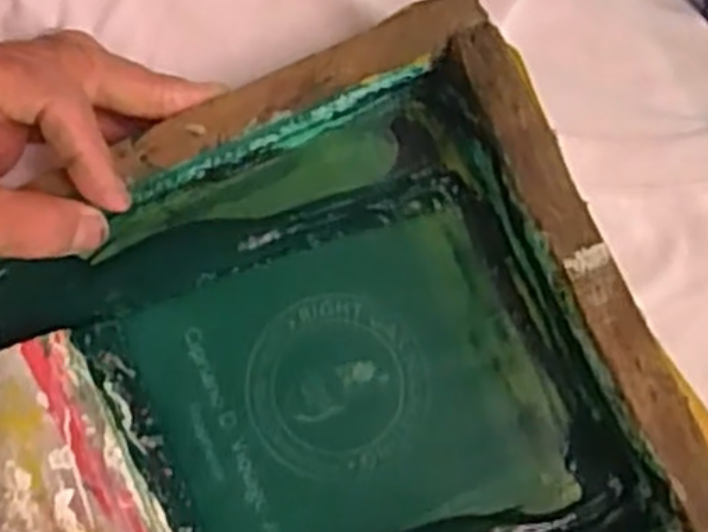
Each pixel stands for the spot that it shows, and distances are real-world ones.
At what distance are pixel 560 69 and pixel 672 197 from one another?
73 mm

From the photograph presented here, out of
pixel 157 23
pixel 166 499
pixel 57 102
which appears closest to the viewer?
pixel 57 102

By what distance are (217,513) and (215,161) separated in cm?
14.1

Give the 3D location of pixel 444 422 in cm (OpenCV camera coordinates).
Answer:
(3.6, 6.2, 39.9)

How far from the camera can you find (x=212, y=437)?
400 mm

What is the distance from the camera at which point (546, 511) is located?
1.288 feet

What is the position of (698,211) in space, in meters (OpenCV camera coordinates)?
(0.146, -0.024, 0.424)

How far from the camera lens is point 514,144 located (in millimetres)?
370

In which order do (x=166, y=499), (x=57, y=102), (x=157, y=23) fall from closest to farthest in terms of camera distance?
(x=57, y=102)
(x=166, y=499)
(x=157, y=23)

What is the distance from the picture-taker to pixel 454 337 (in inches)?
15.85

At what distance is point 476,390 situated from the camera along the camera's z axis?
40.0 centimetres

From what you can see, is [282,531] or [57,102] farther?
[282,531]

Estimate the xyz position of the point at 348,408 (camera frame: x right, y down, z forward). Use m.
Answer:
(-0.003, 0.057, 0.399)

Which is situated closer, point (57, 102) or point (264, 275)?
point (57, 102)

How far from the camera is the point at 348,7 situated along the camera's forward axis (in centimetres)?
43.0

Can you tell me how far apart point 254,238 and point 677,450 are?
0.593 ft

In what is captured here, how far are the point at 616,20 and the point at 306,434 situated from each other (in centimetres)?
22.7

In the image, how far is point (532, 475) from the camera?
1.296 feet

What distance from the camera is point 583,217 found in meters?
0.365

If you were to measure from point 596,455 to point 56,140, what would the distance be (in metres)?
0.240

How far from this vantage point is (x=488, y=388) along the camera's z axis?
1.311 ft

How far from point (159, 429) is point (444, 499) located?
11.7 centimetres
